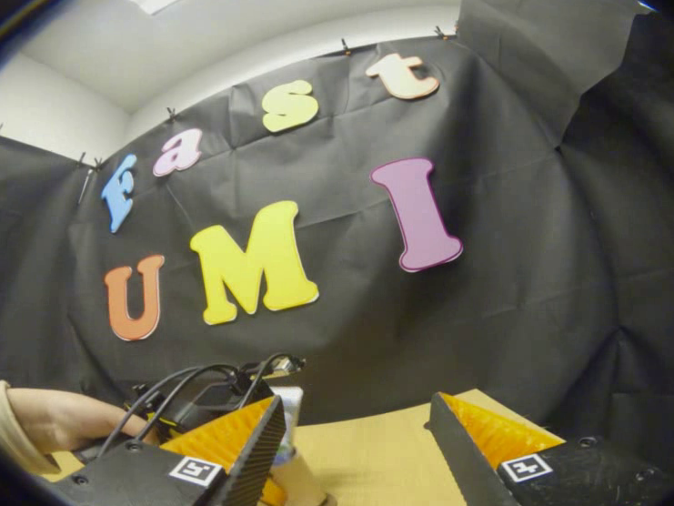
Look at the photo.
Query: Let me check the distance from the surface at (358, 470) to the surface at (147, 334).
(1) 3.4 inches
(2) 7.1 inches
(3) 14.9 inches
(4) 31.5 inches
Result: 4
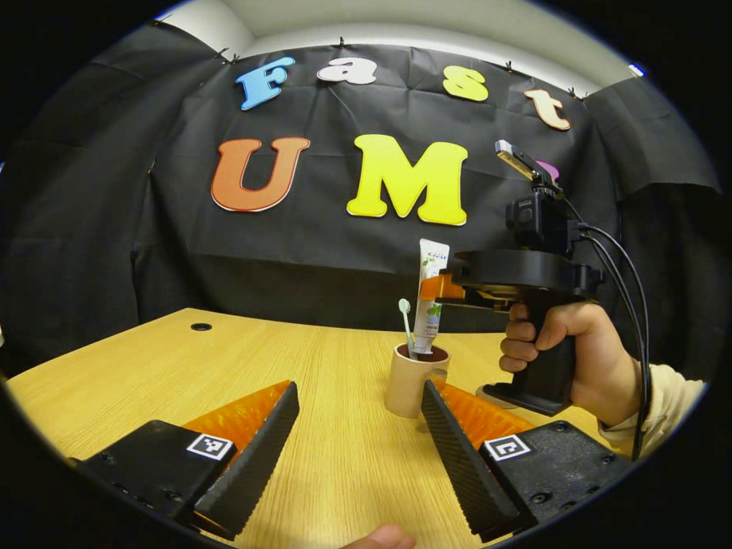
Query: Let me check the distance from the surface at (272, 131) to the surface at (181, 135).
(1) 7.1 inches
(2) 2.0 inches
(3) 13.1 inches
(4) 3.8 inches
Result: 3
